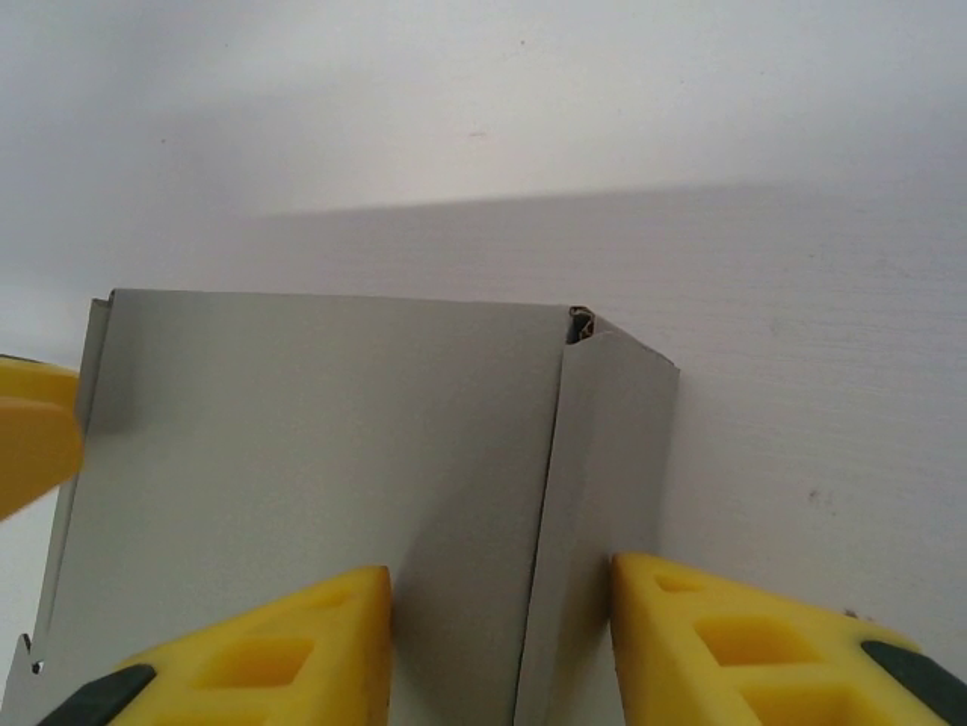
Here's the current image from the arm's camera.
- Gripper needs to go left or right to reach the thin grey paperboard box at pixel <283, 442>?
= left
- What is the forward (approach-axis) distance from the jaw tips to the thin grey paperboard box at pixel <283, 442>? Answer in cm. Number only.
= 2.6
